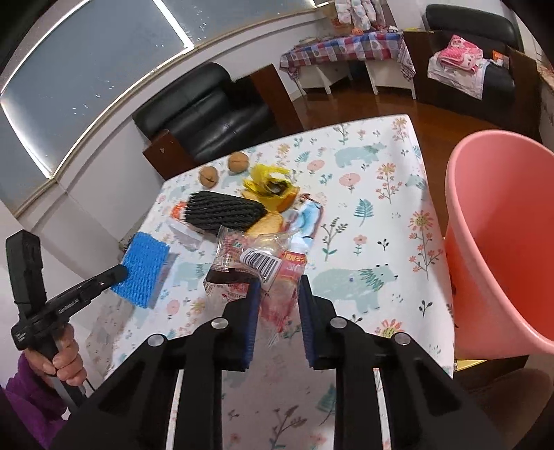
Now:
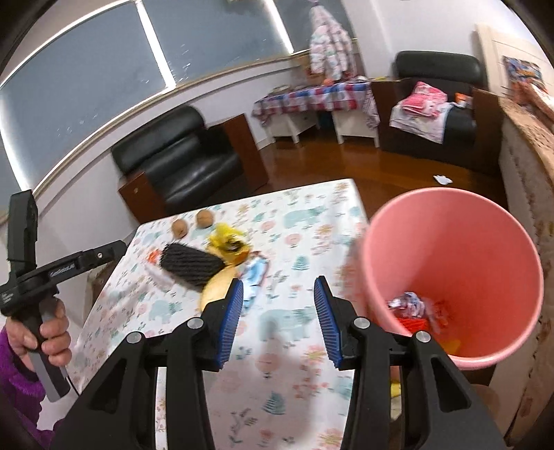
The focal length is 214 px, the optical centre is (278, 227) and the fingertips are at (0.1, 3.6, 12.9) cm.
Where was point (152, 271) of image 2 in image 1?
[177, 228]
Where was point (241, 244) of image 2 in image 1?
[285, 185]
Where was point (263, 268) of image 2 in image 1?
[316, 215]
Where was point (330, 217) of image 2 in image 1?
[391, 155]
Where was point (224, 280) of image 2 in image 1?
[266, 232]
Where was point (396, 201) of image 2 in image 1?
[471, 139]
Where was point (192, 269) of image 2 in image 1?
[224, 221]
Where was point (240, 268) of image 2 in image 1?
[286, 215]
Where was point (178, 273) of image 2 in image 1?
[207, 227]
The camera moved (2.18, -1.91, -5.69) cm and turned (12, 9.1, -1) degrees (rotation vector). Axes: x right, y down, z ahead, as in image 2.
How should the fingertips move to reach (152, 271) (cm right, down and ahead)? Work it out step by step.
Match in image 1: (177, 228)
Lens distortion: too large to triangulate
Depth ≈ 27.8 cm
Right of the camera ≈ -18.9 cm
Down from the camera ≈ 6.6 cm
From the fingertips = (right, down, depth) - fingertips = (-18.9, 6.6, 27.8) - (0.1, 3.6, 12.9) = (-19.0, 3.0, 14.9) cm
Between the fingers? no
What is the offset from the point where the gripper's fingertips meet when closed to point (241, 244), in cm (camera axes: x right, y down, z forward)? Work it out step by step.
Match in image 1: (285, 185)
Lens distortion: small
With the camera's turn undone = (285, 185) rotated by (-12, -9.1, 1) degrees = (251, 230)
Disparity in y = 230 - 244 = -14 px
Pixels from centre = 230 - 227 = 3 px
Depth = (focal length * move down - pixels from centre * move ahead) / disparity = (214 * (-1.91) - 3 * (-5.69)) / (-14) = (-408.74 - (-17.07)) / (-14) = -391.67 / (-14) = 28.0 cm
Right of the camera = (x - centre x) * depth / focal length = (241 - 278) * 28.0 / 214 = -4.8 cm
Down from the camera = (y - centre y) * depth / focal length = (244 - 227) * 28.0 / 214 = 2.2 cm
From the fingertips = (right, down, depth) - fingertips = (-4.8, 2.2, 28.0) - (0.1, 3.6, 12.9) = (-4.9, -1.4, 15.1) cm
Between the fingers? no
